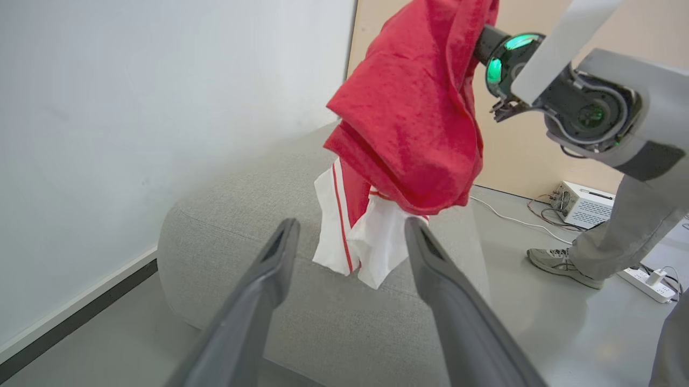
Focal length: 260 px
The white box at (x=581, y=201) appears at a camera distance of 1272 millimetres.
In the comparison between point (x=159, y=211) and point (x=355, y=331), the closer to the camera is point (x=355, y=331).
As the crow flies, the white box at (x=581, y=201) to the seat at (x=242, y=231) is 1611 millimetres.
The seat at (x=242, y=231) sits 397 millimetres from the camera.
